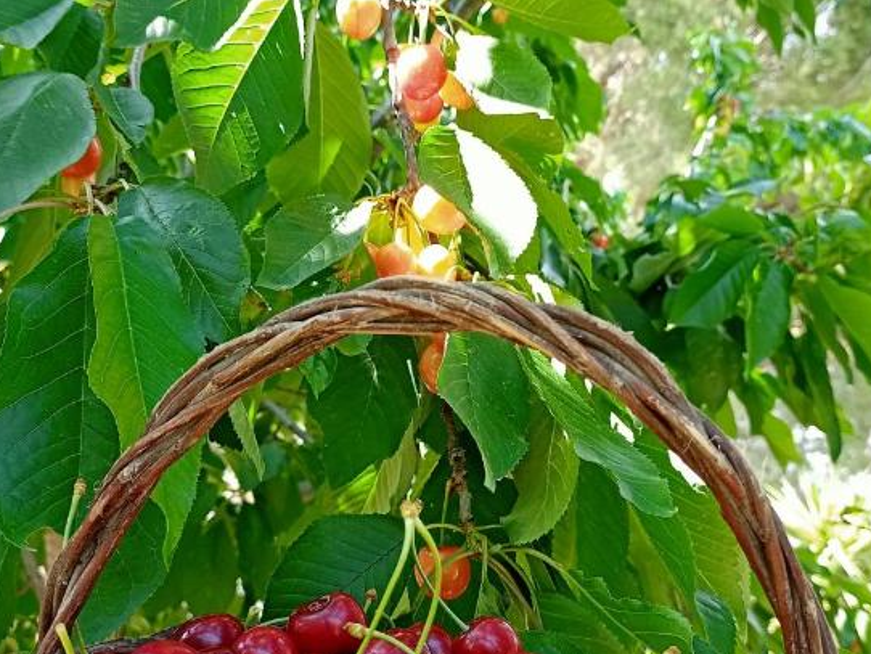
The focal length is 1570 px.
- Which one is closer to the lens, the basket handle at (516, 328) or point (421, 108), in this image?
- the basket handle at (516, 328)
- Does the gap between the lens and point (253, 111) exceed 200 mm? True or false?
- true
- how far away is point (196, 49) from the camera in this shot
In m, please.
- approximately 0.420 m
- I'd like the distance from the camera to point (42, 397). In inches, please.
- approximately 14.2 in
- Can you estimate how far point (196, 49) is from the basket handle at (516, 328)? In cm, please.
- approximately 14.6 cm
